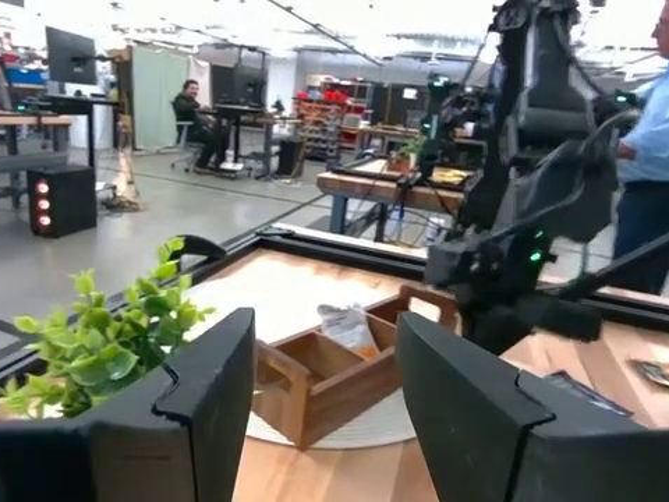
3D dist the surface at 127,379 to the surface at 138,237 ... 3.707 metres.
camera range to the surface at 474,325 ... 0.465 metres.
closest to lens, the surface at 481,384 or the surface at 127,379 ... The surface at 481,384.
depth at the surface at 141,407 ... 0.058 metres.
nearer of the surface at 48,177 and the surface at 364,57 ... The surface at 48,177.
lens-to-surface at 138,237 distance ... 3.583 metres.
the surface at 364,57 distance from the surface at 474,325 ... 5.214 metres.
